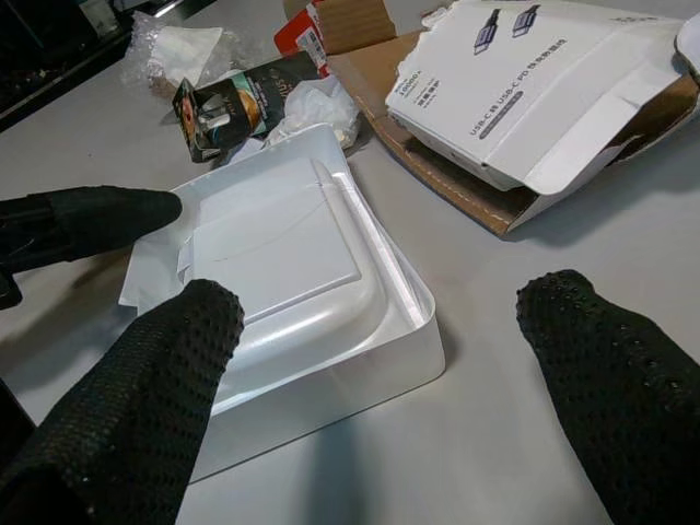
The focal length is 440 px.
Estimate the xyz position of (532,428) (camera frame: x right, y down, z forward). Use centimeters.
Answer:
(5.0, 4.6, 11.9)

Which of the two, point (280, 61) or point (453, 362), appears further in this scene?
point (280, 61)

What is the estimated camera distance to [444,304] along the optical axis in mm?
159

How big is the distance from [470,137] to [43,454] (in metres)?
0.151

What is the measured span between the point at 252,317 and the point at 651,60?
0.141 meters

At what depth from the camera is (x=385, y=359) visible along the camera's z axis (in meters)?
0.123

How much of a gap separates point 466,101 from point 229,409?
0.138m

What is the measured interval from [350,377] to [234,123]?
0.192m

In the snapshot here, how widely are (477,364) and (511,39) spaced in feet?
0.400

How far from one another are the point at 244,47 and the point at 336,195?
0.838ft

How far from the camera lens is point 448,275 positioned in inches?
6.60

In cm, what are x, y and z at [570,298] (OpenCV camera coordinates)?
(4.2, 0.8, 8.3)

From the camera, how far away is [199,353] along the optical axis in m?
0.079

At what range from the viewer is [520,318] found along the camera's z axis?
10.0cm

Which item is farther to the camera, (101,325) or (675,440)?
(101,325)

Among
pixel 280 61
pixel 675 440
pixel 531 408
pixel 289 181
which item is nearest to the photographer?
pixel 675 440

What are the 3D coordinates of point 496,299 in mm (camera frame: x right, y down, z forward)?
(51, 14, 152)

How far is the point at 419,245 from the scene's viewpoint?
18.6cm

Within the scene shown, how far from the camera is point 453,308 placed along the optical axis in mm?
156

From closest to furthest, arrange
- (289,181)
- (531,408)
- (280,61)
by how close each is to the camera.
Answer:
(531,408) < (289,181) < (280,61)

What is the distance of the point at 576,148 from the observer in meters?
0.132

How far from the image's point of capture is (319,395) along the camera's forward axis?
129 millimetres

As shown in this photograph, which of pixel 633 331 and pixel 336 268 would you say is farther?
pixel 336 268
